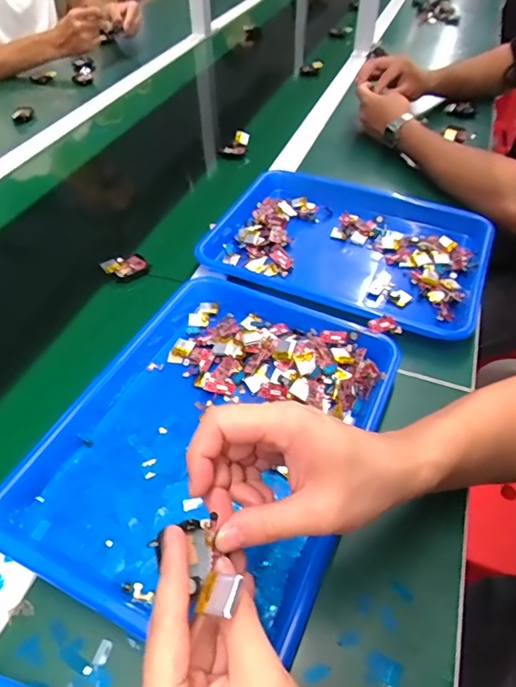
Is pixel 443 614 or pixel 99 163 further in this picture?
pixel 99 163

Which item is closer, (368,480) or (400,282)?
(368,480)

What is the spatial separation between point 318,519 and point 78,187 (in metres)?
1.398

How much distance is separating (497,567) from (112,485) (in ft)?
1.777

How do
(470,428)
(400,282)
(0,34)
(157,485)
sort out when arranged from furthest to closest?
1. (0,34)
2. (400,282)
3. (157,485)
4. (470,428)

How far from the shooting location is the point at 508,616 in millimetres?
440

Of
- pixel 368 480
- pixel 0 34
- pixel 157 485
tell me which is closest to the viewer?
pixel 368 480

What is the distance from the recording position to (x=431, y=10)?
1.258 meters

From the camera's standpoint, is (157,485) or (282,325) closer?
(157,485)

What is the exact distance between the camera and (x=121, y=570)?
34.7 cm

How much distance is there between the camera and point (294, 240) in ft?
1.994

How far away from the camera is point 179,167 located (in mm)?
1461

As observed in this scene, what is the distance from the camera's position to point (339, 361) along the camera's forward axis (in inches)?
18.40

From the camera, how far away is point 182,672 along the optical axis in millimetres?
206

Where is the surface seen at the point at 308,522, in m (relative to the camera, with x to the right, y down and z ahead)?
(0.027, 0.096, 0.252)

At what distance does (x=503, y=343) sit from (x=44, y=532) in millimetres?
783

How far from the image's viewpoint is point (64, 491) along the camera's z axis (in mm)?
387

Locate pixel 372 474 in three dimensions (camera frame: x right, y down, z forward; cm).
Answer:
(6.4, 7.3, 26.2)

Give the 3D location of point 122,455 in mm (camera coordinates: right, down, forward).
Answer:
(-119, 98, 409)

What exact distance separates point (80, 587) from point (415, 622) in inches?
9.26

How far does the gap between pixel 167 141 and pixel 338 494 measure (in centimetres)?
138.1

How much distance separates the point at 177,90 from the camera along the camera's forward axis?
1.307m

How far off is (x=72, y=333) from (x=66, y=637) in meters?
0.359
